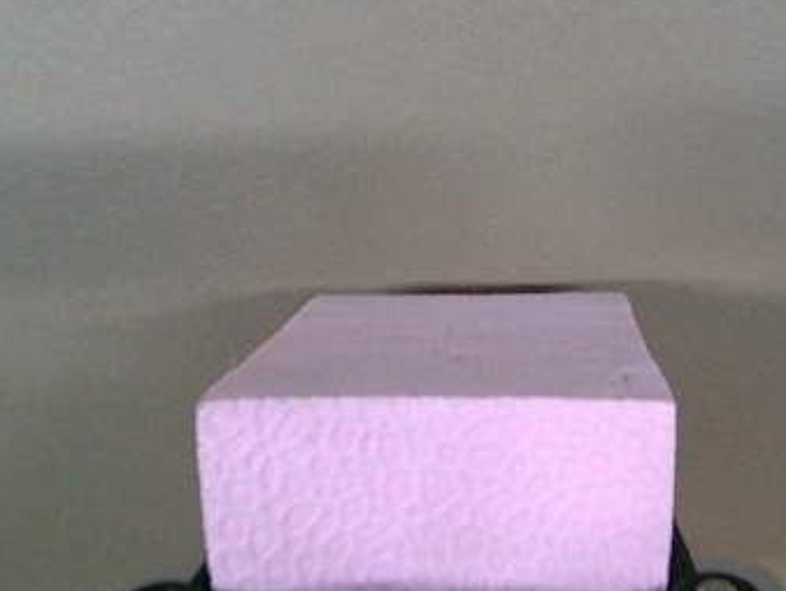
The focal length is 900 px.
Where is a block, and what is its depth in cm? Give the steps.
Location: (440, 473)
Edges: (203, 511), (670, 511)
Span in pixels = 670 - 203 = 467 px
Real span: about 5.7 cm
Depth = focal length * real span / span in pixels = 900 * 5.7 / 467 = 11.0 cm
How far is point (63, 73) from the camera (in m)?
0.187
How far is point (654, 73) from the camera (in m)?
0.183
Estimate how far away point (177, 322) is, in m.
0.197
